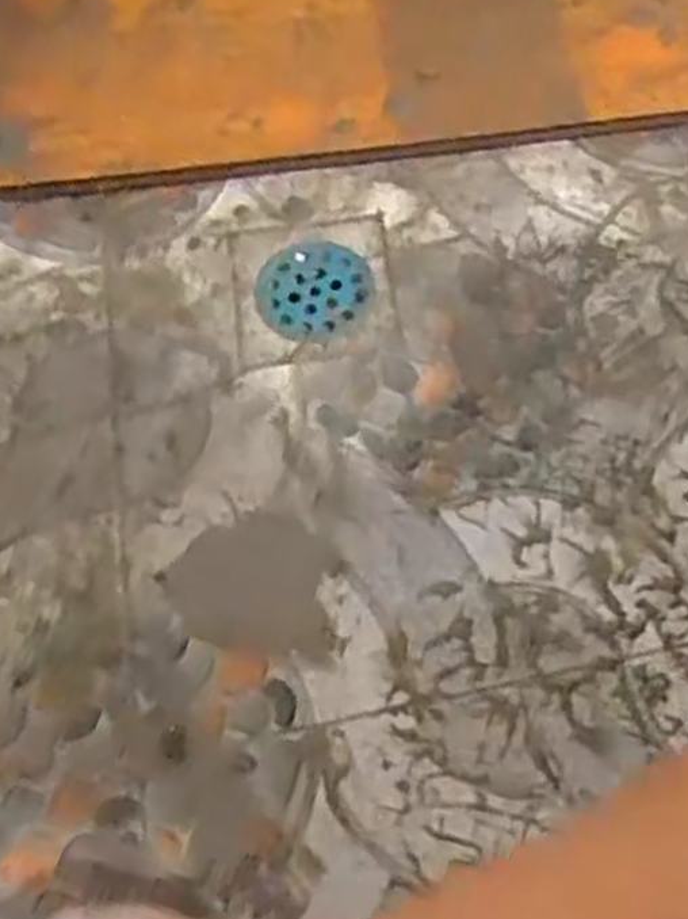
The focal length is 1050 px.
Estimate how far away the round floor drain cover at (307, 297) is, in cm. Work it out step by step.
Edges: (254, 290), (374, 290)
Actual size ≈ 7.9 cm
Size in pixels = 374 − 254 = 120 px
Distance = focal length × actual size ÷ size in pixels = 1050 × 7.9 ÷ 120 = 69.1 cm
